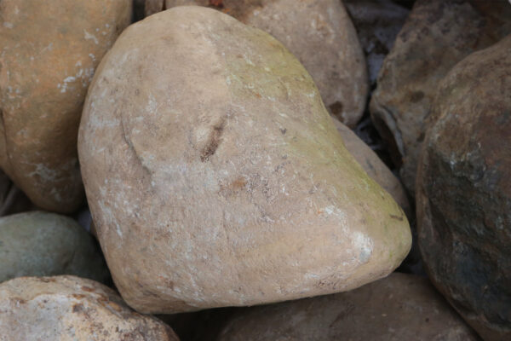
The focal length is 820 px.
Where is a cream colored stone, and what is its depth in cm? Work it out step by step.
Location: (224, 172)
Opposite edges: (101, 62), (352, 287)
Apparent size = sqrt((352 - 101)**2 + (287 - 62)**2) = 337 px
True size ~ 22.0 cm
Distance from the camera = focal length * true size / apparent size = 820 * 22.0 / 337 = 53.5 cm
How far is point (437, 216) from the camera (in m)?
0.593
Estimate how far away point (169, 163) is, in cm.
53.4
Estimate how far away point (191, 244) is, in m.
0.526
